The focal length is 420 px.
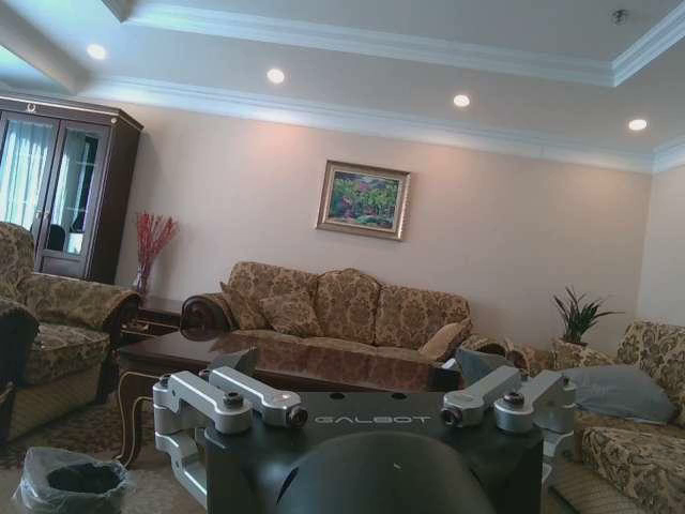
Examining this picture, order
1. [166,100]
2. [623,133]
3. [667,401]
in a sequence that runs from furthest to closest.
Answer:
[166,100], [623,133], [667,401]

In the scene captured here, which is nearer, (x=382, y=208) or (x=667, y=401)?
(x=667, y=401)

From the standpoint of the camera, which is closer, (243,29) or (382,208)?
(243,29)

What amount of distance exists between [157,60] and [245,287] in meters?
2.065

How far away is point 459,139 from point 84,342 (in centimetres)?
336.0

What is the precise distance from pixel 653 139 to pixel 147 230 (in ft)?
14.716

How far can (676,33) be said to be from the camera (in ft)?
7.522

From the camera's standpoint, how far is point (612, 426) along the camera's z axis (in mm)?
1871

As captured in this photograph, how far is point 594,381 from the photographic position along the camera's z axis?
6.980 ft

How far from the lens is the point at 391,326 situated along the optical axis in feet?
11.282

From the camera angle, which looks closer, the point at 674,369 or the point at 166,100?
the point at 674,369

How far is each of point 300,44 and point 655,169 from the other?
3336mm

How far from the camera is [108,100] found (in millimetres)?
3993

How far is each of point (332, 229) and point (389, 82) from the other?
4.372 feet

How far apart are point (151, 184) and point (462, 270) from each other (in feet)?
9.847

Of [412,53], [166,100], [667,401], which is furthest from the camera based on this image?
[166,100]

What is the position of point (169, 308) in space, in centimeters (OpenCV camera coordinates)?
(-127.4, 37.1, 318.9)

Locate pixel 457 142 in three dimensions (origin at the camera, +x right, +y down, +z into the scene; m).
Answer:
(1.119, -1.087, 3.861)

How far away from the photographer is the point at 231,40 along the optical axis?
301.4 cm

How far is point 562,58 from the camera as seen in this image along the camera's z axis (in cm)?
283.4

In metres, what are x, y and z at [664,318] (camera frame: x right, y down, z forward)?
(2.655, 0.472, 3.352)

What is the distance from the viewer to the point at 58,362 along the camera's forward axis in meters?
1.875

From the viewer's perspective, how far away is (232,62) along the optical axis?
11.011ft
